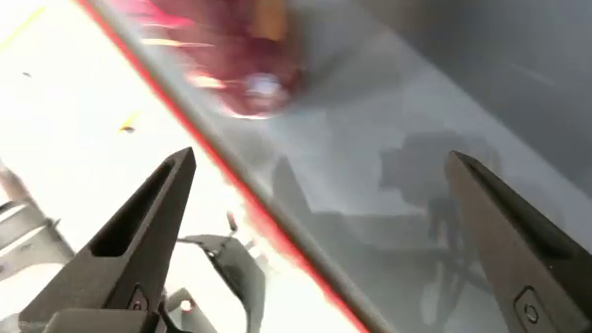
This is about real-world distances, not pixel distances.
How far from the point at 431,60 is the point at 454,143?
2.55 inches

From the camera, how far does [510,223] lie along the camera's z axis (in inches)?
3.34

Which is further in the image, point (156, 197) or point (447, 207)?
point (447, 207)

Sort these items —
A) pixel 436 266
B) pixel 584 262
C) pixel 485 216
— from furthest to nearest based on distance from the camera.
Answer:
pixel 436 266 > pixel 485 216 > pixel 584 262

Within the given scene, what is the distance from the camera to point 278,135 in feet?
0.76

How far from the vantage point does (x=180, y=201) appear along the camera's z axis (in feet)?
0.36

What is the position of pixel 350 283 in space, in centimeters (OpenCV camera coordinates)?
(3.6, 7.7, 20.9)

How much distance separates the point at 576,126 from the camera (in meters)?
0.22

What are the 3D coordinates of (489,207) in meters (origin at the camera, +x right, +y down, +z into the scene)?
(0.057, 0.012, 0.095)

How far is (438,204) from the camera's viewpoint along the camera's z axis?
0.705 feet

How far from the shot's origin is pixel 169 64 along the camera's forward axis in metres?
0.25

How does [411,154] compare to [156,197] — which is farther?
[411,154]

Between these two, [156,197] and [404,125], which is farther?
[404,125]

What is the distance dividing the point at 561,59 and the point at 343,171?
179mm

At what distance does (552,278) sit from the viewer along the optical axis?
6.9cm

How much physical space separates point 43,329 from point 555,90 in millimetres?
296

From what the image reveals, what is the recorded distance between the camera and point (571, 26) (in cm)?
23.4

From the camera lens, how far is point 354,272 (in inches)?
8.24

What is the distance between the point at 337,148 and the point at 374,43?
8.7 cm

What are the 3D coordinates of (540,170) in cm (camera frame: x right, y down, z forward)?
(16.5, 0.3, 21.4)

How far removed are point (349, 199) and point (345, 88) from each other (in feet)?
0.27

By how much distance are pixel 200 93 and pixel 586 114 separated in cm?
27.5

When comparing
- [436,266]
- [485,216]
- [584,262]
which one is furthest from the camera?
[436,266]
